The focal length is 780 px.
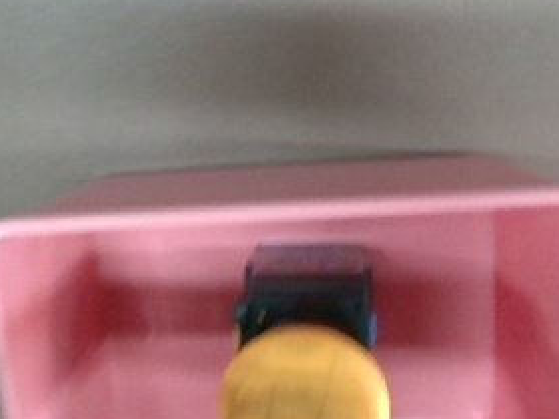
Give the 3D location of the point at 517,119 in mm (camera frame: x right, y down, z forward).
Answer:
(74, -28, 237)

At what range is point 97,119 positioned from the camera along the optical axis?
9.38 inches

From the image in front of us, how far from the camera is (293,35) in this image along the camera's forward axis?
0.231m

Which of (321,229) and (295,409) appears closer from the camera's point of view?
(295,409)

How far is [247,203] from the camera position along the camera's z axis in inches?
7.21

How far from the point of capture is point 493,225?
0.243 metres

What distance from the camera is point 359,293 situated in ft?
0.646

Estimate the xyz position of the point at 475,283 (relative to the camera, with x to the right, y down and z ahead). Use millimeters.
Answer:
(63, 24, 250)

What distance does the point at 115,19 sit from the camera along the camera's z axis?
9.05 inches

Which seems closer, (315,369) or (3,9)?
(315,369)

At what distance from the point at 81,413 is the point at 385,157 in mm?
119

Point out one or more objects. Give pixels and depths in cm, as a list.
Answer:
- pink-red box [551,347]: 20.9 cm

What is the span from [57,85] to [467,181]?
126 millimetres

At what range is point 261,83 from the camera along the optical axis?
9.25 inches

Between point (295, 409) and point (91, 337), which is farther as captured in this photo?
point (91, 337)

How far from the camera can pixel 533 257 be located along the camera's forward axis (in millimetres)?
215

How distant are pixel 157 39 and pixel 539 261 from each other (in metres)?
0.127
